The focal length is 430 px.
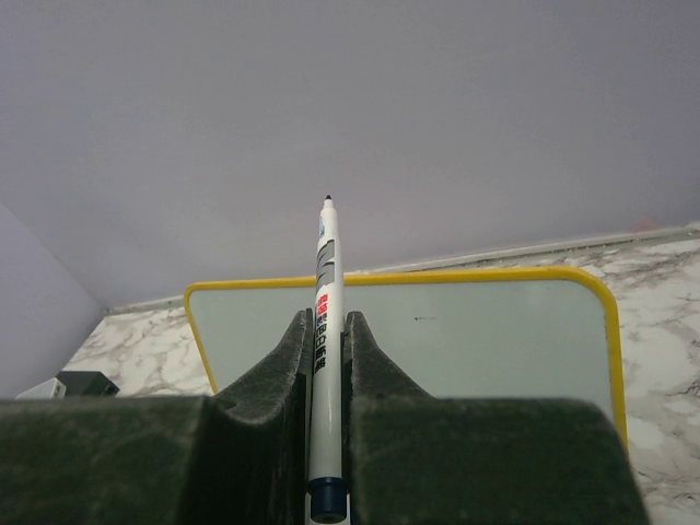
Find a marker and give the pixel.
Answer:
(325, 317)

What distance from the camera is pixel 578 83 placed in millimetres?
522

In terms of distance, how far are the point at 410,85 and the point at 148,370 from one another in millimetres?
627

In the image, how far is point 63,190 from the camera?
2.530 feet

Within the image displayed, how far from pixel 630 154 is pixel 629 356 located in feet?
0.889

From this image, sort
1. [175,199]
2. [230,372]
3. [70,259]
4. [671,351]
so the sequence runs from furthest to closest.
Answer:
[70,259] → [175,199] → [671,351] → [230,372]

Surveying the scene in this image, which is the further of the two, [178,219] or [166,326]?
[166,326]

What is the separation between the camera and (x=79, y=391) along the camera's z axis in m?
0.671

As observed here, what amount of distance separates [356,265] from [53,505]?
74.4 cm

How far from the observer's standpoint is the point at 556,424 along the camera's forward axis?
0.034 meters

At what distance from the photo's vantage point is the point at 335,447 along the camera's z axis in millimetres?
94

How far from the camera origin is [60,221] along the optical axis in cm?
82.3

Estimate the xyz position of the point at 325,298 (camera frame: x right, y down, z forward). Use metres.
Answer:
(-0.009, 0.011, 0.143)

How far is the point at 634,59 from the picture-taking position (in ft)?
1.623

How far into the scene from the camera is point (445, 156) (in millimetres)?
614

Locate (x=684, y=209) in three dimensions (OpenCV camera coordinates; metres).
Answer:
(0.473, -0.080, 0.605)

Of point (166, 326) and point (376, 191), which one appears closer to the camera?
point (376, 191)

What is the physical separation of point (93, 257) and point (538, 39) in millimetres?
880
